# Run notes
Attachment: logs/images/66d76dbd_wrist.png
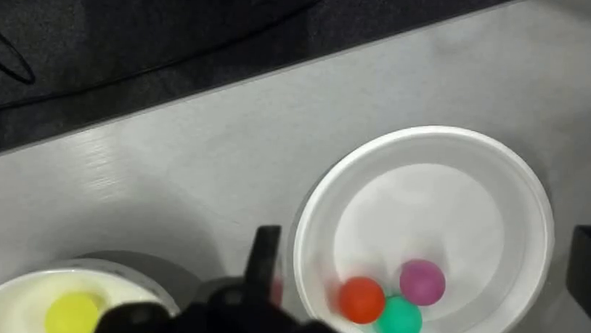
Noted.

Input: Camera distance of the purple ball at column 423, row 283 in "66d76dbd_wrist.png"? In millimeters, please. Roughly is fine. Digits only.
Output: 441
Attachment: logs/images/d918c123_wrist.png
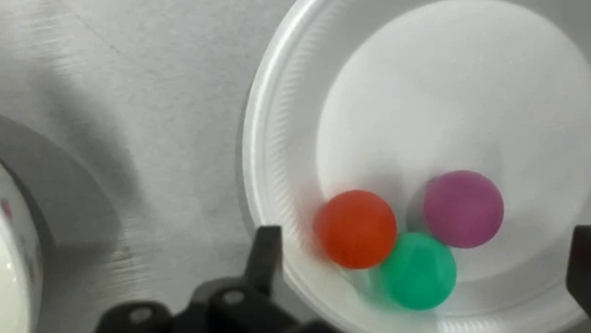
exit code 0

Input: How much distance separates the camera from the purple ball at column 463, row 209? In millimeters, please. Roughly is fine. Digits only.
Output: 250
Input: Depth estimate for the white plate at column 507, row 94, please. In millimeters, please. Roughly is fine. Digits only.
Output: 269
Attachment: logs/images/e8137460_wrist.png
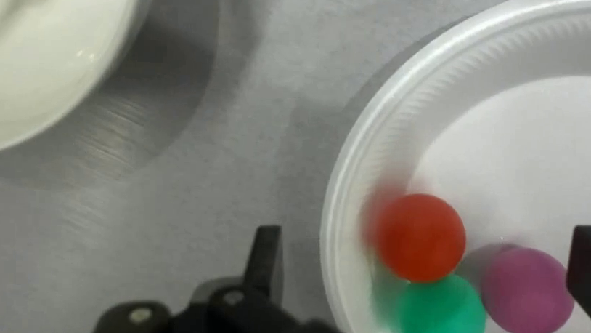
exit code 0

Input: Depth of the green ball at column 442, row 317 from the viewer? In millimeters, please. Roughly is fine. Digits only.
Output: 224
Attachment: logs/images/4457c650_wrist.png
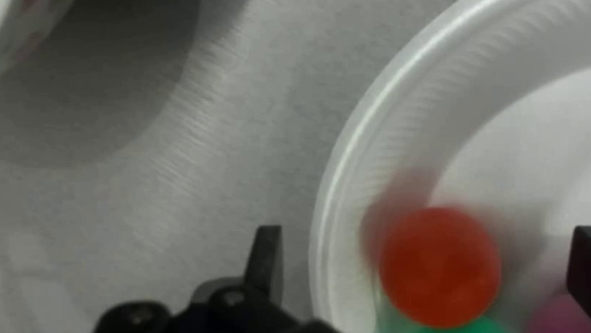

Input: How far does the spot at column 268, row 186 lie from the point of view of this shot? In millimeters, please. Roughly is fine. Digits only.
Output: 217
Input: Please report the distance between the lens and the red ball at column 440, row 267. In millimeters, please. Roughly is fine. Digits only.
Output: 163
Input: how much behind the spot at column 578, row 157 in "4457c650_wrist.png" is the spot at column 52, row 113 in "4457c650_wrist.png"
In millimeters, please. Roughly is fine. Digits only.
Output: 72
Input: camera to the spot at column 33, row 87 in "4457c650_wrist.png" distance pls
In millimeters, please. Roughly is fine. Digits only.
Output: 240
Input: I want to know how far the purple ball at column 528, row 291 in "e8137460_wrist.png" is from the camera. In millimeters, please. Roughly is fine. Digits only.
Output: 221
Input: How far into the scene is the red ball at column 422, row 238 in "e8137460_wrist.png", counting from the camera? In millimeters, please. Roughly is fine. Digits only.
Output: 222
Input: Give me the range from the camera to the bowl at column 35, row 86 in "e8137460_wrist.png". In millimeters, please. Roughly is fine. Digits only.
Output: 239
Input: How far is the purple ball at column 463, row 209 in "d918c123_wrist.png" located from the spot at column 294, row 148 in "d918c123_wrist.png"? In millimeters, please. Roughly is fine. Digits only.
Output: 87
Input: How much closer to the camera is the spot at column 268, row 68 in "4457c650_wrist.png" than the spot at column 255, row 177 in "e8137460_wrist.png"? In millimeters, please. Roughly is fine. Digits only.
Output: 65
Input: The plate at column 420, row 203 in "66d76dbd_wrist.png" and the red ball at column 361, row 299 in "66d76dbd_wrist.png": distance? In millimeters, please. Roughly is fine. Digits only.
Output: 96
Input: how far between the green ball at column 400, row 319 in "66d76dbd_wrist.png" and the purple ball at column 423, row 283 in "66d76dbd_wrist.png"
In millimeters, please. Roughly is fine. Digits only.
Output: 37
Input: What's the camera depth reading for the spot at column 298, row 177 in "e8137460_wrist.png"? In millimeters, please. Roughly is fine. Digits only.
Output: 264
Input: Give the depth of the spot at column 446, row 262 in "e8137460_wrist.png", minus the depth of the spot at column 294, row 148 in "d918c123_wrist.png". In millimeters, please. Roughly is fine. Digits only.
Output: -40
